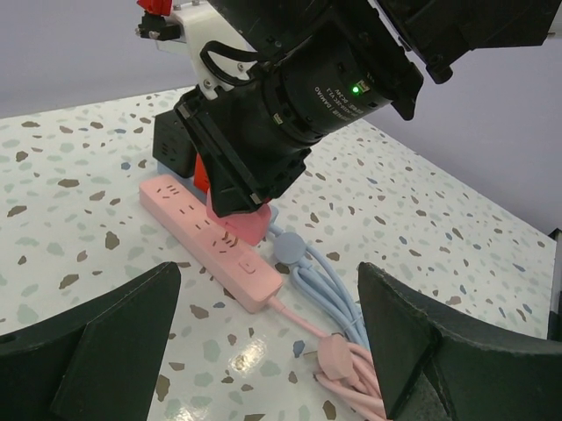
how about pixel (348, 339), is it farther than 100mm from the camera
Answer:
yes
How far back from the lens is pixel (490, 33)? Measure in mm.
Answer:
156mm
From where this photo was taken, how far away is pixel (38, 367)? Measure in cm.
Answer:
6.3cm
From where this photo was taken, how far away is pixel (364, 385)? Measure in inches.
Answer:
12.0in
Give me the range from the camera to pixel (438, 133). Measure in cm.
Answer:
73.7cm
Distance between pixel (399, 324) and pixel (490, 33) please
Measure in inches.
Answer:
5.7in
